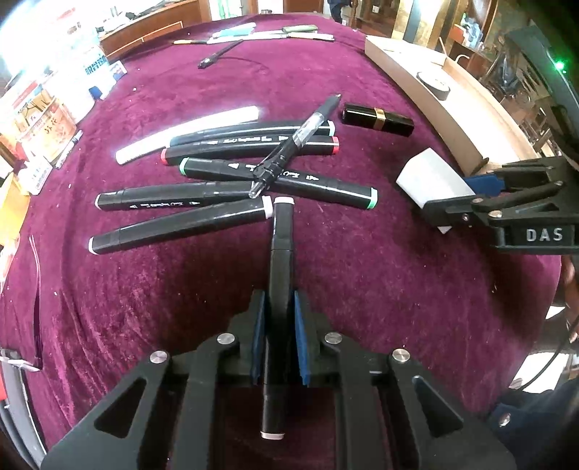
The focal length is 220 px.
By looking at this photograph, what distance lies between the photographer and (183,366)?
0.066 meters

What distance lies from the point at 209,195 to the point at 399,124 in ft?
0.601

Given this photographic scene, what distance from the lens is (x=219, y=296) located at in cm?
12.8

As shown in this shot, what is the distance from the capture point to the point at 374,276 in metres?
0.132

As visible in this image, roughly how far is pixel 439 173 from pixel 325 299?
0.401 ft

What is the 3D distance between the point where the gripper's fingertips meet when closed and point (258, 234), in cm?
4.2

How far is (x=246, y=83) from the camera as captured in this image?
220mm

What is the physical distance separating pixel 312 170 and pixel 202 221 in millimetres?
89

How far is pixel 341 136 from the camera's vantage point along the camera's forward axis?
0.180 meters

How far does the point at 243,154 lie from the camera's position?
0.162m

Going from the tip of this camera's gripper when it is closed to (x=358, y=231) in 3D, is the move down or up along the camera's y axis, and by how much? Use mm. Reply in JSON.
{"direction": "up", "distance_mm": 39}

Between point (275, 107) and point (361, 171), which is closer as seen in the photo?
point (361, 171)

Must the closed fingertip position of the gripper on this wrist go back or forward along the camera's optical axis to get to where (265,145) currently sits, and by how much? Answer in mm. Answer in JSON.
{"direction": "forward", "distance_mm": 27}

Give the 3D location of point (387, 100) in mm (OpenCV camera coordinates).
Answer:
(133, -168, 211)

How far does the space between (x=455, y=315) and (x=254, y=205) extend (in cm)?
16.2

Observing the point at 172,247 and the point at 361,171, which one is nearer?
the point at 172,247

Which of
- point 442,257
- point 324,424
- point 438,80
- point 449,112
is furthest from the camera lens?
point 438,80

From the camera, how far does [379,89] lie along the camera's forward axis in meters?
0.221

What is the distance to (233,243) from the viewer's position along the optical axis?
0.141 m

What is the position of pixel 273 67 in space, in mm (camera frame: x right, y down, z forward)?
(-7, -232, 239)

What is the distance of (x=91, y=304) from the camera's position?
4.76 inches

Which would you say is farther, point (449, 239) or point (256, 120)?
point (256, 120)

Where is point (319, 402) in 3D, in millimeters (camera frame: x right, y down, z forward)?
(24, 96, 103)

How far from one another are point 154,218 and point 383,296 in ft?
0.551

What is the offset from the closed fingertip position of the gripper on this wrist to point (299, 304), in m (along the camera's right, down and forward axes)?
(0.010, -0.004, -0.028)

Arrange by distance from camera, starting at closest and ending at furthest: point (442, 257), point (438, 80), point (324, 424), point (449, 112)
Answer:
1. point (324, 424)
2. point (442, 257)
3. point (449, 112)
4. point (438, 80)

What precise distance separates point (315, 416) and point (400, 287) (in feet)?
0.318
